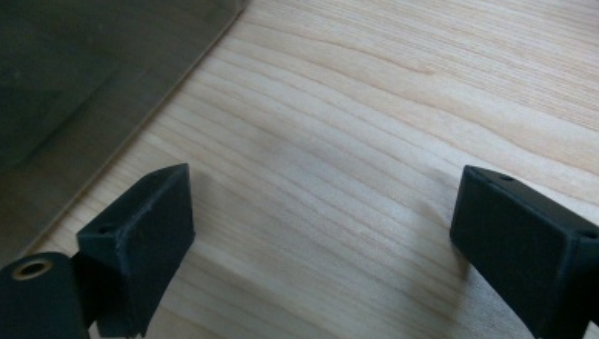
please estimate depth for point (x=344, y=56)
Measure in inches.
around 5.4 inches
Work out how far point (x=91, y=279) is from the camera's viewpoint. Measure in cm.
around 6.0 centimeters
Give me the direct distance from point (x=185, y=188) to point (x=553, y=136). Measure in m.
around 0.126 meters
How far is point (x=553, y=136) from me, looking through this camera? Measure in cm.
around 12.0 centimeters
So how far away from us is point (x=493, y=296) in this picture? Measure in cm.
around 9.5 centimeters
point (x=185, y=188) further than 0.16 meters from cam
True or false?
false
